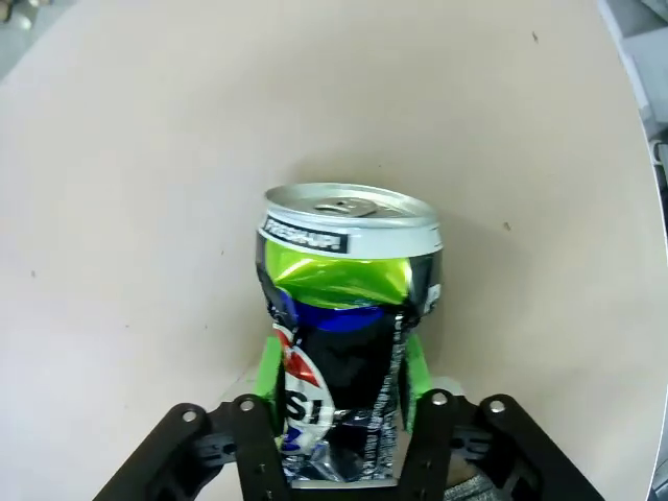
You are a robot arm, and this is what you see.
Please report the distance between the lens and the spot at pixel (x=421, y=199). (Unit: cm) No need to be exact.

14 centimeters

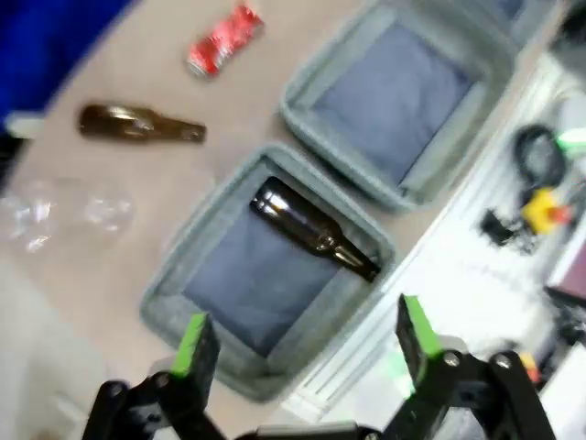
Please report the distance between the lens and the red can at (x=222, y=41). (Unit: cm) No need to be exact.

40 centimeters

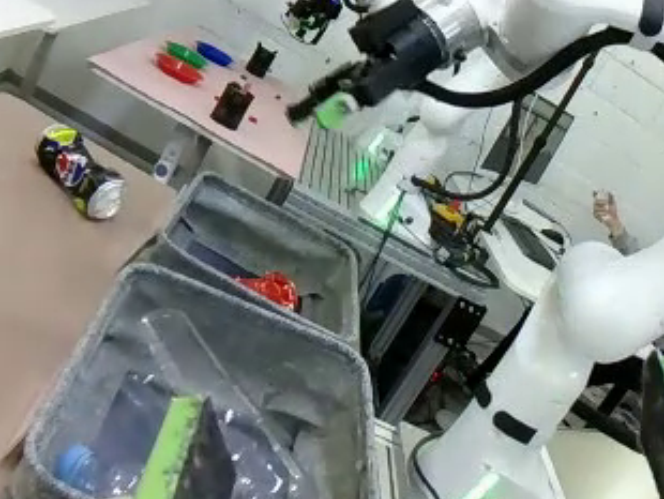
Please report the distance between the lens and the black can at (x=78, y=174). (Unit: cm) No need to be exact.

87 centimeters

